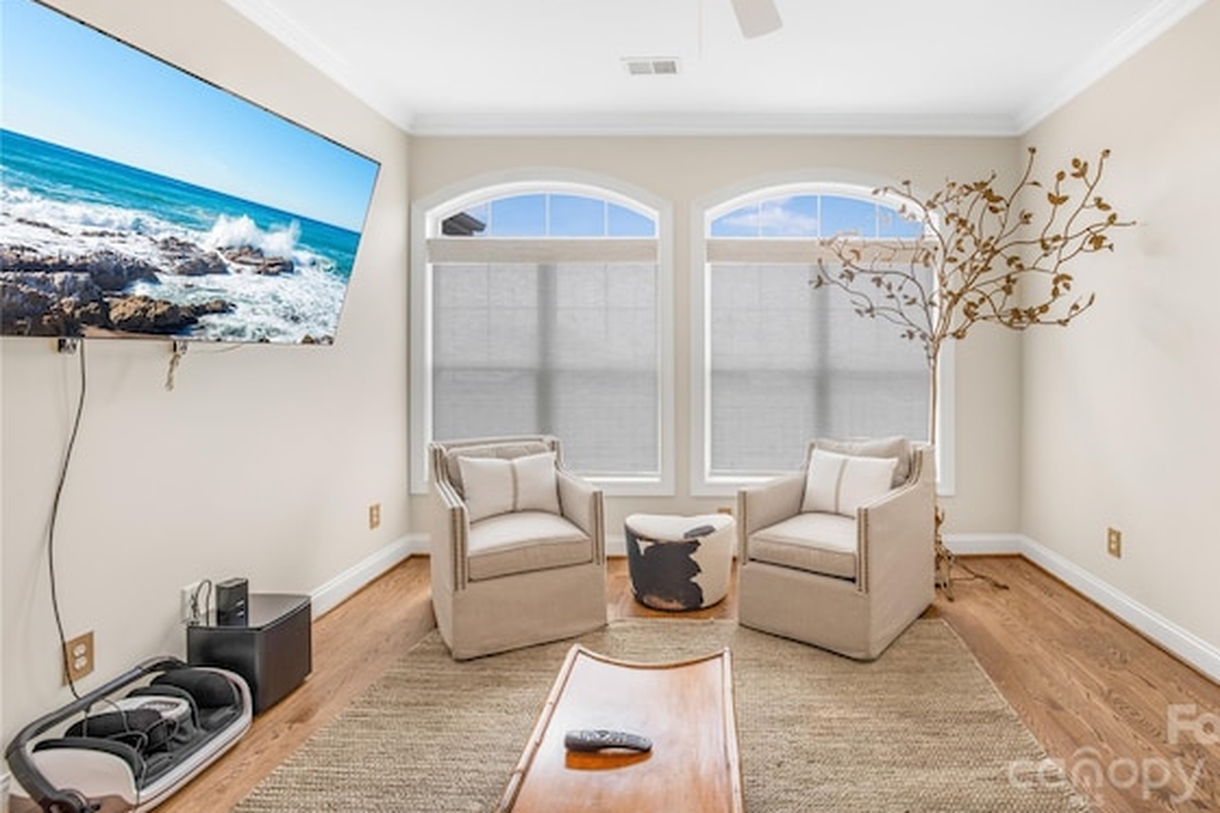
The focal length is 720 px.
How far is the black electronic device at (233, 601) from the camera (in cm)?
256.6
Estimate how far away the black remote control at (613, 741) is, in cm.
156.7
